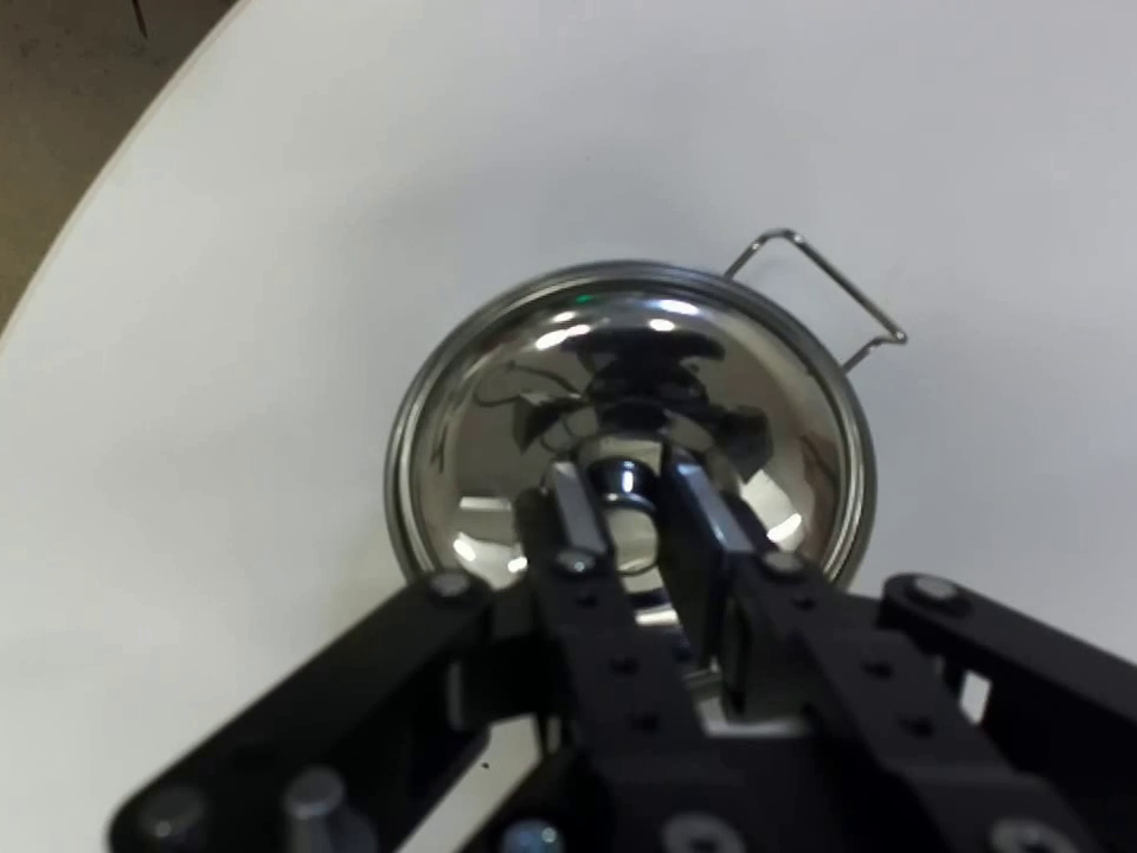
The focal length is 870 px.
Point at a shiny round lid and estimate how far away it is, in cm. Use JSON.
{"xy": [629, 357], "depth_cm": 17.5}
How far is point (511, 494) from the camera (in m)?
0.186
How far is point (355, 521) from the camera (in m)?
0.237
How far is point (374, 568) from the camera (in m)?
0.240
